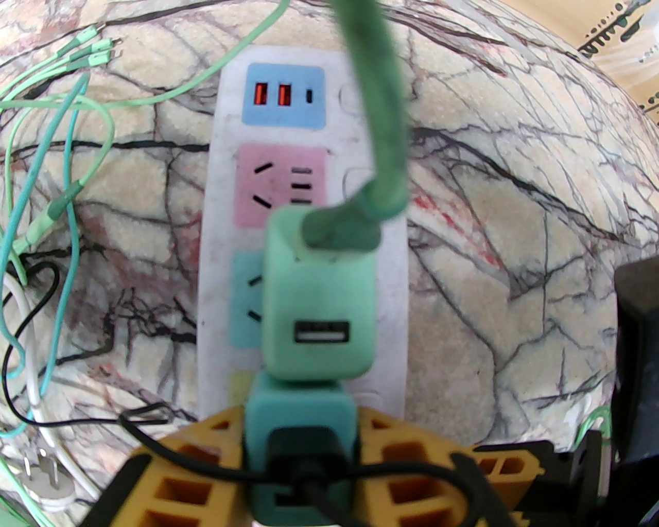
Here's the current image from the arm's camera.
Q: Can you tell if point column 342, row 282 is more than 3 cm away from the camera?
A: Yep
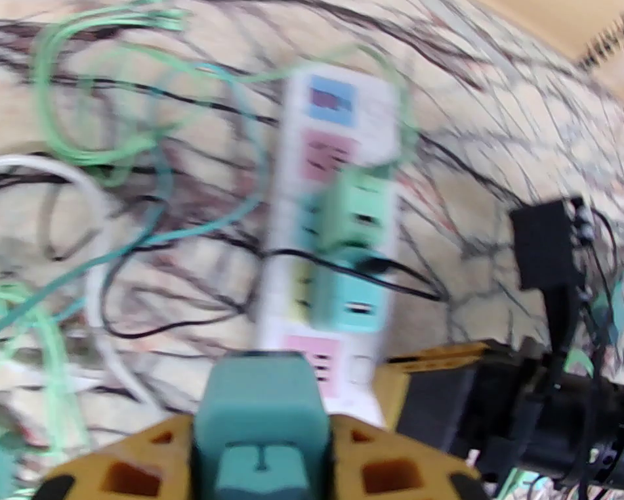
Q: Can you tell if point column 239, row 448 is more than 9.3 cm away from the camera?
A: Nope
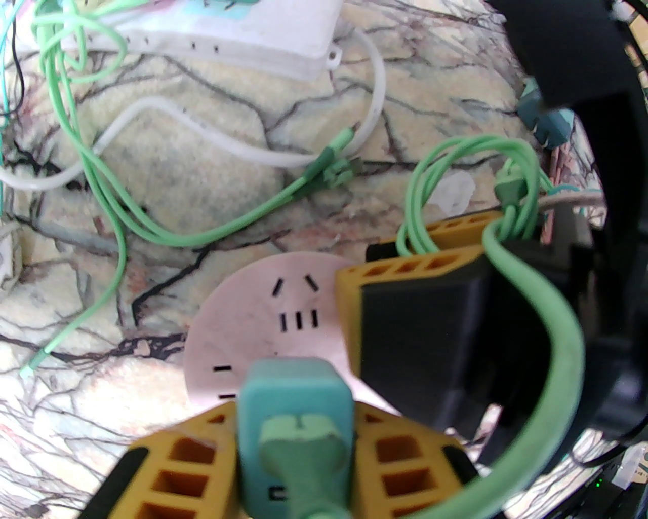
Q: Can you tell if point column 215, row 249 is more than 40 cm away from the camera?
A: Nope
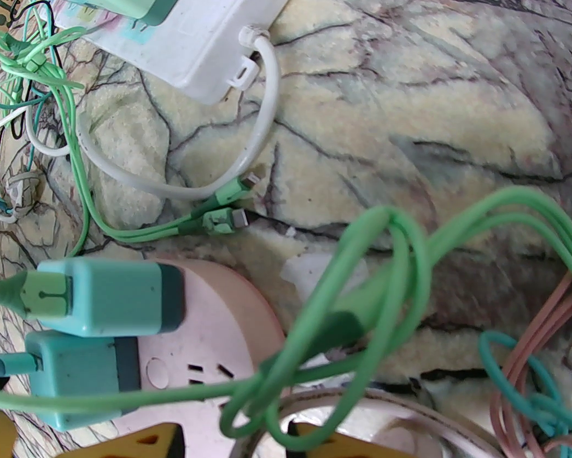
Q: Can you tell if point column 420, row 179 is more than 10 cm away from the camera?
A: Yep
